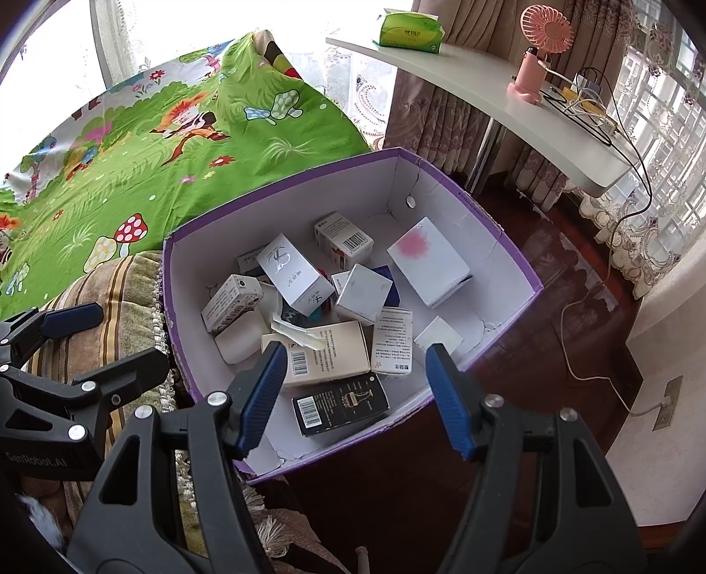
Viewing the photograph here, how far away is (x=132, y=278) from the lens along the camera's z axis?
17.2 cm

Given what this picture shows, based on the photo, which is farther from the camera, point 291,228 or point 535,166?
point 535,166

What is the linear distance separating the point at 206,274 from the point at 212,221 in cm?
7.9

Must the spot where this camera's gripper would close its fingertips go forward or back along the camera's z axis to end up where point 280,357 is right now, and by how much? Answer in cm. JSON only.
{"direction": "back", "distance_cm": 2.2}

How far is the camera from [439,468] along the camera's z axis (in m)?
0.671

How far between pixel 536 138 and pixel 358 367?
30.6 cm

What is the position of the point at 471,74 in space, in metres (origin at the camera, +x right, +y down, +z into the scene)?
(0.191, -0.336, 0.337)

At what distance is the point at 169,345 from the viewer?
0.168 metres

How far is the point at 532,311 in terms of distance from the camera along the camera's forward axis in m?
0.958

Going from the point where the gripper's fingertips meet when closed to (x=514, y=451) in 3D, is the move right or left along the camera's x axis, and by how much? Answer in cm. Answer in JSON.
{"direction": "right", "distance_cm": 4.0}

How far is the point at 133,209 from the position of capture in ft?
0.845

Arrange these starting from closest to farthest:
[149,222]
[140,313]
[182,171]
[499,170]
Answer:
[140,313], [149,222], [182,171], [499,170]

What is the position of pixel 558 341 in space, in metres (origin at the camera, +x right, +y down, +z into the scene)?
(0.839, 0.279, 0.880)

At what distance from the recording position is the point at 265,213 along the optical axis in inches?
11.27

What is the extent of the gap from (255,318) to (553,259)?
143.7 cm

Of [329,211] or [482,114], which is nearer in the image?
[329,211]

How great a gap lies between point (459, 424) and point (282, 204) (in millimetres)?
277

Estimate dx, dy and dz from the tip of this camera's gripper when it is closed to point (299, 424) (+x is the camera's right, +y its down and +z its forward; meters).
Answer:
(-0.052, 0.097, 0.083)

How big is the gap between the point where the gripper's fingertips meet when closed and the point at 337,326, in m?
0.126

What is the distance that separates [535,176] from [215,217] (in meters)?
1.392

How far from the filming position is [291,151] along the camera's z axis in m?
0.298

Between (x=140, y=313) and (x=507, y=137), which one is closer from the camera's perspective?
(x=140, y=313)

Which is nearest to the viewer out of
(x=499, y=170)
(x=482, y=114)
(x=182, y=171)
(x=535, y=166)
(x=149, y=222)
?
(x=149, y=222)

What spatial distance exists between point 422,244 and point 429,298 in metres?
0.064

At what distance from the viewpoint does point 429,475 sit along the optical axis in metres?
0.660

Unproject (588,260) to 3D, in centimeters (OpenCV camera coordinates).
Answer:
(131.2, -7.8, 112.5)

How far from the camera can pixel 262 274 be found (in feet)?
1.032
